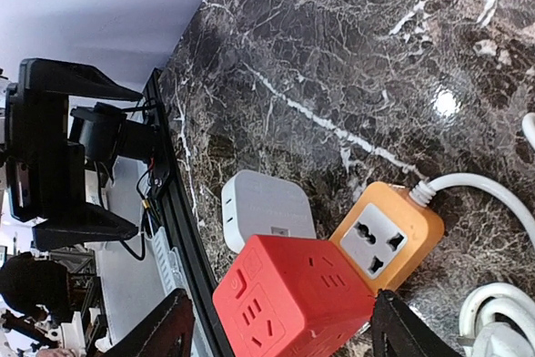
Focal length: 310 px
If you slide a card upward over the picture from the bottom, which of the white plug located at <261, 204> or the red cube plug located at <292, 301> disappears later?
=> The white plug
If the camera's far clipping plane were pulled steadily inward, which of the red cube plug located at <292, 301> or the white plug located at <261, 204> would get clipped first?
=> The white plug
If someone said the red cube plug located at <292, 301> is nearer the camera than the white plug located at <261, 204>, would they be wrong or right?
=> Right
